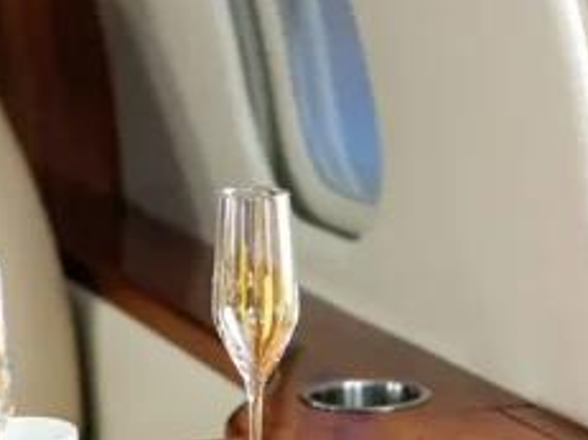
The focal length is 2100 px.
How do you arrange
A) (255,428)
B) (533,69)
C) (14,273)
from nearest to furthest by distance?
(255,428), (533,69), (14,273)

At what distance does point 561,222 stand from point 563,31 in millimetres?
201

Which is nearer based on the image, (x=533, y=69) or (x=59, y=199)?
(x=533, y=69)

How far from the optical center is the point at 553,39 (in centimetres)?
204

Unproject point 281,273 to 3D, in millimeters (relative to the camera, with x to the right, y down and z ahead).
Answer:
(-10, 41, 1621)

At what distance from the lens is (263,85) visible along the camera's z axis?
3.02m

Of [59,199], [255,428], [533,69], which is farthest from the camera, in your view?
[59,199]

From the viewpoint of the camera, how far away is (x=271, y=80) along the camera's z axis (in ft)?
9.91

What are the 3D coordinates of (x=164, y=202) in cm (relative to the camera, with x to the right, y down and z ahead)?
(-20, -3, 322)

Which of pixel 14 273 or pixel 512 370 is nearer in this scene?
pixel 512 370

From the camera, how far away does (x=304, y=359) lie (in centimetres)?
237

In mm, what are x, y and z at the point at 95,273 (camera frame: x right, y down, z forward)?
(-274, 74, 2889)

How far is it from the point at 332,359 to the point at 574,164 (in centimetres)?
44

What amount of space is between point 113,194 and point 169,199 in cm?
17

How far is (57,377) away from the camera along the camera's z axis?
105 inches

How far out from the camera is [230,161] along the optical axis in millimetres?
2984

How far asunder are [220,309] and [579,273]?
0.56 m

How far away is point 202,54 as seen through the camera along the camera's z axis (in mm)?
2968

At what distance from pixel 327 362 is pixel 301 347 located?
94 mm

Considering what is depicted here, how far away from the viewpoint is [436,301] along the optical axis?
2.41 metres

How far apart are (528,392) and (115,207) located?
126 centimetres

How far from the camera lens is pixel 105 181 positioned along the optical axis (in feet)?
11.0
